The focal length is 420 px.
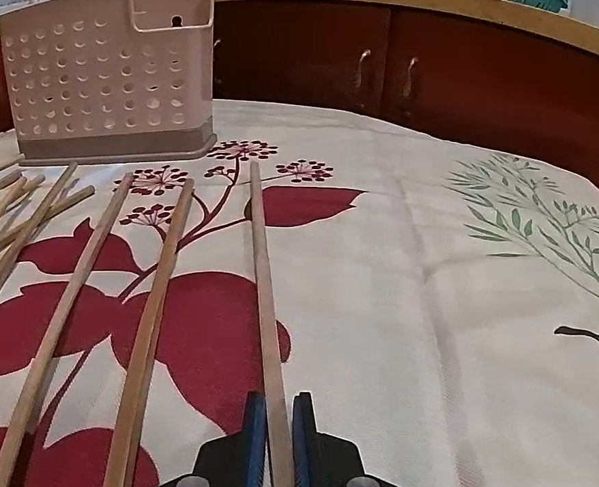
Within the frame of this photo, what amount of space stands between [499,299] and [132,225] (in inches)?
7.94

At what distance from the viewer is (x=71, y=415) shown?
0.388ft

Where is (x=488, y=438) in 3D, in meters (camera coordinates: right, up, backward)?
(0.065, -0.063, -0.120)

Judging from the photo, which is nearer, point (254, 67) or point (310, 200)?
point (310, 200)

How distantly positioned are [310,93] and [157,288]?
2.132ft

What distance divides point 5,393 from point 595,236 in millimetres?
379

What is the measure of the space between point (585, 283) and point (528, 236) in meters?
0.054

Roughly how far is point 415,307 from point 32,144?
34.4 cm

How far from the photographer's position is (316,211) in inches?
9.98

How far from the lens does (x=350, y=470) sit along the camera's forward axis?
78 millimetres

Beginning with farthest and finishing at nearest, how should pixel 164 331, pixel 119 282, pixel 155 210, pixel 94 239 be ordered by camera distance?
pixel 155 210, pixel 94 239, pixel 119 282, pixel 164 331

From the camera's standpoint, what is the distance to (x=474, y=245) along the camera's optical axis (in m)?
0.233

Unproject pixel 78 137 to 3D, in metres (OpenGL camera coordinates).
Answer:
(-0.183, 0.095, -0.313)

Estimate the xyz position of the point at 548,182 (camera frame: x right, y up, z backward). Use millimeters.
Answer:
(246, 68, -363)

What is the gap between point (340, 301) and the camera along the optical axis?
0.591 feet

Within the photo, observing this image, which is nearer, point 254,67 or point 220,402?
point 220,402

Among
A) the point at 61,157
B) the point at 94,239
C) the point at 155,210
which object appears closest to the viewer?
the point at 94,239

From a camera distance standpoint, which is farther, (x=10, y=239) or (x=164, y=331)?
(x=10, y=239)

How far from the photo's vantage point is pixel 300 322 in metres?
0.166

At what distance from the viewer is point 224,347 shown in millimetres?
152

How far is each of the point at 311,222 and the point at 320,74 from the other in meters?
0.560

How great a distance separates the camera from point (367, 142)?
1.287 ft

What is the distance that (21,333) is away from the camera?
0.147 metres
